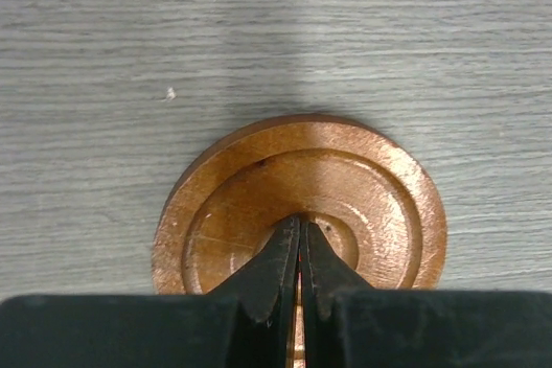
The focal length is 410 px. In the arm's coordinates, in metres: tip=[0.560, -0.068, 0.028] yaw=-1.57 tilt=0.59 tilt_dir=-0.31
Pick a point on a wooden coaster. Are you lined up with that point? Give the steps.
Wooden coaster: pixel (327, 167)
Where the gripper would land: (295, 220)
Offset right in the picture ~ 0.009 m
Offset up in the picture ~ 0.023 m
Picture right, in the arm's axes = (cos(yaw), sin(yaw)) = (cos(-1.57), sin(-1.57)) = (0.001, -1.000)
Picture up, in the arm's axes = (-sin(yaw), cos(yaw)) = (1.000, 0.001)
Move = offset right * picture right + offset up * picture up = 0.009 * (0.001, -1.000) + 0.023 * (1.000, 0.001) = (0.023, -0.009) m
New position = tip + move = (0.560, -0.068) + (0.023, -0.009) = (0.583, -0.077) m
Length of the move = sqrt(0.023**2 + (-0.009)**2) = 0.025 m
Lined up (within 0.02 m)? 0.025 >= 0.02, so no
